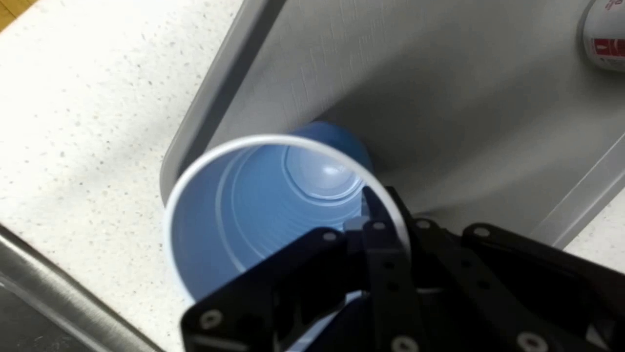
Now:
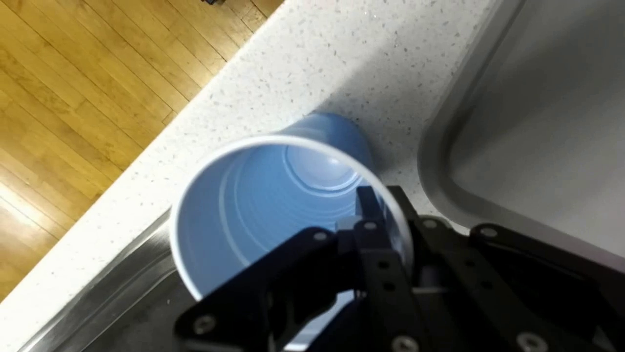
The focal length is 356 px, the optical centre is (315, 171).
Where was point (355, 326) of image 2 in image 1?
on the gripper
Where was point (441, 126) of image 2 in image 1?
[177, 159]
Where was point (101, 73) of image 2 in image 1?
out of view
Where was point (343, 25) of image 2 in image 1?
[83, 50]
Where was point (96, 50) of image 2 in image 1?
out of view
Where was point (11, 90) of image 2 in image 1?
out of view
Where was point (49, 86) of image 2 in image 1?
out of view
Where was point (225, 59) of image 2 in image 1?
hidden
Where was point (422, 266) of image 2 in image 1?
on the gripper
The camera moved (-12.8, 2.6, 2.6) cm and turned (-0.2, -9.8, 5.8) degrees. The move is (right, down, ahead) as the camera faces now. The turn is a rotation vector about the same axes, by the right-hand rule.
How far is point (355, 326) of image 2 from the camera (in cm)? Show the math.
Same point in image 1: it moves with the camera, so can't triangulate
Depth ≈ 8.3 cm
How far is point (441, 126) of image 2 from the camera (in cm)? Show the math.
Same point in image 1: (177, 159)
Lens distortion: small
With the camera's turn undone = (177, 159) rotated by (0.2, 9.8, -5.8) degrees = (243, 169)
Disparity in x = 243 - 441 = -198 px
Pixels from centre = 243 - 315 = -72 px
Depth = (focal length · move right - pixels from centre · move ahead) / disparity = (356 · (-12.8) - (-72) · 2.6) / (-198) = (-4556.8 - (-187.2)) / (-198) = -4369.6 / (-198) = 22.1 cm
